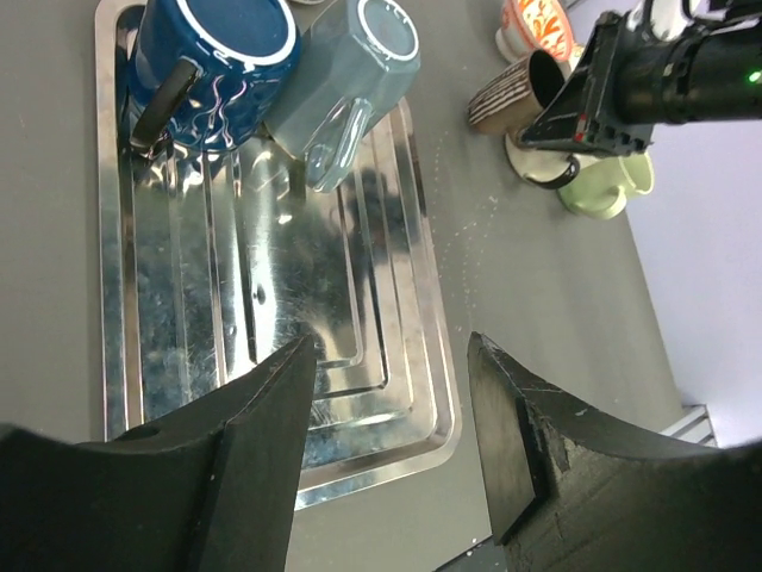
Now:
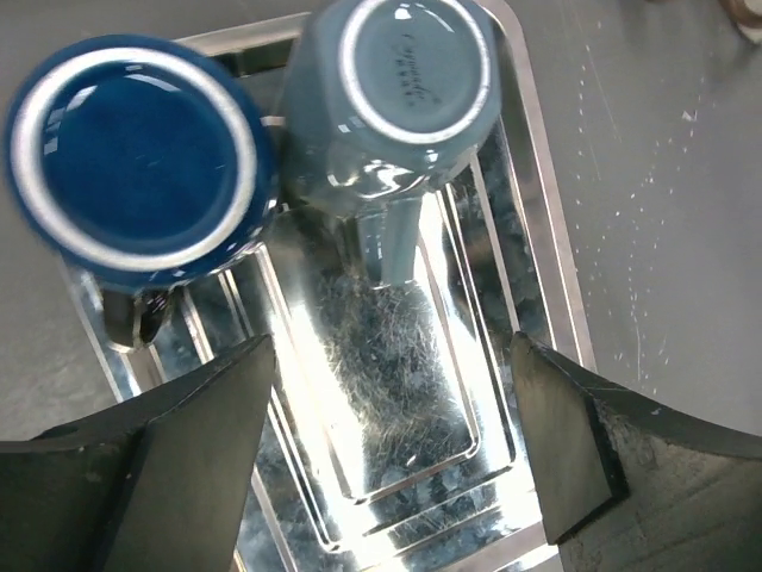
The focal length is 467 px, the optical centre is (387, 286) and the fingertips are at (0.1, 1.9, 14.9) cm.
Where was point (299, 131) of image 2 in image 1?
[318, 42]
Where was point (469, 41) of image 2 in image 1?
[410, 33]
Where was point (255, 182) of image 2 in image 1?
[292, 49]
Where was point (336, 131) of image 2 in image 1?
[349, 34]
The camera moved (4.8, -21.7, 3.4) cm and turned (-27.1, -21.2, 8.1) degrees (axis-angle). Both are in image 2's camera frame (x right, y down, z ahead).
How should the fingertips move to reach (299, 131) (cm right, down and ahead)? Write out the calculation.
In image 1: (318, 42)
Lens distortion: small
With the camera's turn undone = (318, 42) rotated by (27.1, 21.2, -8.1) degrees = (432, -364)
Parallax in y = -364 − 131 = -495 px
Pixels from centre = -364 − 286 = -650 px
Depth = (focal length × move down − pixels from centre × move ahead) / parallax = (467 × (-21.7) − (-650) × 3.4) / (-495) = (-10133.9 − (-2210)) / (-495) = -7923.9 / (-495) = 16.0 cm
Right of the camera = (x − centre x) × depth / focal length = (299 − 387) × 16.0 / 467 = -3.0 cm
Down from the camera = (y − centre y) × depth / focal length = (131 − 286) × 16.0 / 467 = -5.3 cm
From the fingertips = (right, down, depth) − fingertips = (-3.0, -5.3, 16.0) − (0.1, 1.9, 14.9) = (-3.1, -7.2, 1.1) cm
Between the fingers? no
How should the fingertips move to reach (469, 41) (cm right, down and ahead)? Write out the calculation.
In image 1: (410, 33)
Lens distortion: small
With the camera's turn undone = (410, 33) rotated by (27.1, 21.2, -8.1) degrees = (582, -478)
Parallax in y = -478 − 41 = -519 px
Pixels from centre = -478 − 286 = -764 px
Depth = (focal length × move down − pixels from centre × move ahead) / parallax = (467 × (-21.7) − (-764) × 3.4) / (-519) = (-10133.9 − (-2597.6)) / (-519) = -7536.3 / (-519) = 14.5 cm
Right of the camera = (x − centre x) × depth / focal length = (469 − 387) × 14.5 / 467 = 2.5 cm
Down from the camera = (y − centre y) × depth / focal length = (41 − 286) × 14.5 / 467 = -7.6 cm
From the fingertips = (right, down, depth) − fingertips = (2.5, -7.6, 14.5) − (0.1, 1.9, 14.9) = (2.4, -9.5, -0.4) cm
Between the fingers? no
